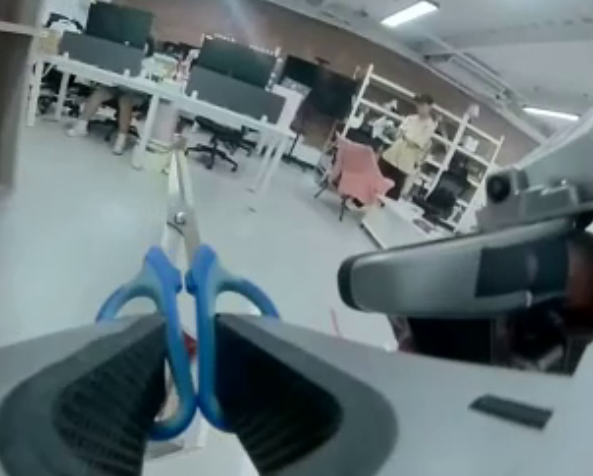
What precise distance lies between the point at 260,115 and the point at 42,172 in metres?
1.455

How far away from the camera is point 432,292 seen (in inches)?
4.79

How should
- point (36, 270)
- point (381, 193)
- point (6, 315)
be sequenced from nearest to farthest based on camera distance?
point (6, 315)
point (36, 270)
point (381, 193)

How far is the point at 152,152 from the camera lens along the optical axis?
1885 mm

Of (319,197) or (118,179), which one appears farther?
(319,197)

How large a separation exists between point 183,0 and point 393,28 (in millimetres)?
2719

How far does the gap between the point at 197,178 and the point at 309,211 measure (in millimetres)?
1065

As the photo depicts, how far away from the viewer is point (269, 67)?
1722 mm

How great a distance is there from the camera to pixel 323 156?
13.195ft

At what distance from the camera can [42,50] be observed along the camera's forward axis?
4.060ft

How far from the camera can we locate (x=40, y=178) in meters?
1.202

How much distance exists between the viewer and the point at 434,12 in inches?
103.93

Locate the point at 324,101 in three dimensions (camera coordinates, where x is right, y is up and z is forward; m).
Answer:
(0.440, 1.697, 3.630)

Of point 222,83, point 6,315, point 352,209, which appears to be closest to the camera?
point 6,315

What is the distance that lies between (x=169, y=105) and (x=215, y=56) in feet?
1.566

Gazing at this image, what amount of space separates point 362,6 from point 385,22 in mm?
376

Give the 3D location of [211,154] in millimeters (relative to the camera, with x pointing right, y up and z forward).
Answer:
(-797, 801, 2700)

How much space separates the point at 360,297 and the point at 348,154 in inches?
107.69

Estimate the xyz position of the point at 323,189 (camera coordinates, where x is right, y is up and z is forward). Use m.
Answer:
(0.307, 0.528, 3.410)

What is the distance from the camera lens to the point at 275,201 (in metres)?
2.618

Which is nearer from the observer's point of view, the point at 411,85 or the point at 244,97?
the point at 244,97

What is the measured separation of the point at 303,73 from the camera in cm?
342.5

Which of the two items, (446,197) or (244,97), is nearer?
(244,97)
